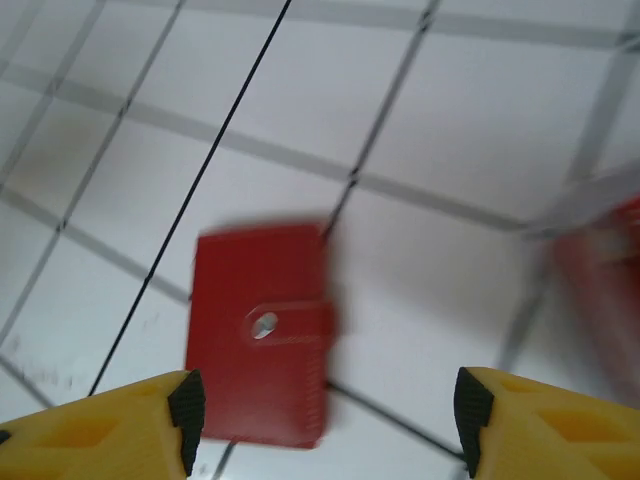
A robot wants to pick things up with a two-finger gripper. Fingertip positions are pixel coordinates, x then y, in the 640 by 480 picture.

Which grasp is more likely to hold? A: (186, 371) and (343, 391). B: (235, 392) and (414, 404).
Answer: A

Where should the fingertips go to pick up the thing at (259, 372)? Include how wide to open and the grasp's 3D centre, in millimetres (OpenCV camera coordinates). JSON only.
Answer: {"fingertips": [[188, 366], [346, 358]], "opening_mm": 90, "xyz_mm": [-29, 60, 199]}

